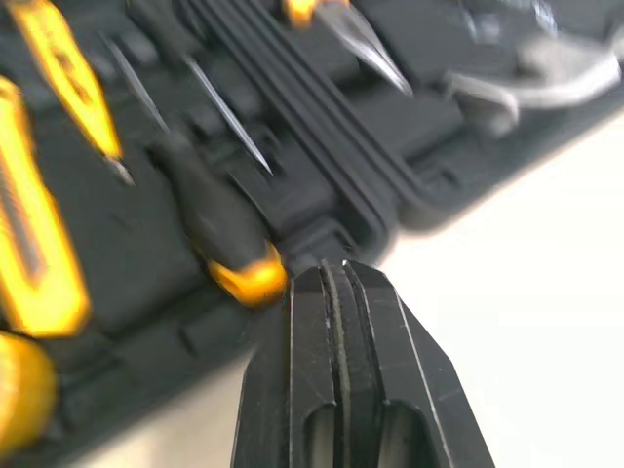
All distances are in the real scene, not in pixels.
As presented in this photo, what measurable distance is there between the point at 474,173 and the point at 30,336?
0.591 ft

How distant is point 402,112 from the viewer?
0.168 m

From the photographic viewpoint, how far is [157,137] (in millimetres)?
168

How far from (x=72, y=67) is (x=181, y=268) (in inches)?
4.86

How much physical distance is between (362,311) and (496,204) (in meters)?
0.131

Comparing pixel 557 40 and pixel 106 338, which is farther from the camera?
pixel 557 40

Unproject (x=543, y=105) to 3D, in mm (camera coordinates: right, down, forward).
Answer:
(106, -60, 173)

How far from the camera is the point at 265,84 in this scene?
173 mm

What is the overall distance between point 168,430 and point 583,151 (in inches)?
8.62

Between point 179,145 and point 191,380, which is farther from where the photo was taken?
point 179,145

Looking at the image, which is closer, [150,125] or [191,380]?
[191,380]

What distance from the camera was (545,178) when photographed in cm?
17.9

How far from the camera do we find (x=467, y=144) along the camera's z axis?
16.8 centimetres

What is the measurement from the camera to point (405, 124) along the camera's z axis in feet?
0.540

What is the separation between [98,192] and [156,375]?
78 millimetres

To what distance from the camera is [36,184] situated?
154mm

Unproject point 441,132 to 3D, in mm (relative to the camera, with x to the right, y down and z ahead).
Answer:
(55, -45, 164)

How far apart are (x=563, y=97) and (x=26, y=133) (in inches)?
9.45

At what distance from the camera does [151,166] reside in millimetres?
161

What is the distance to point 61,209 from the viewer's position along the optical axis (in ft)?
0.501

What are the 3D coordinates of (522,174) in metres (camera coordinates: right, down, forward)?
(0.095, -0.028, 0.173)
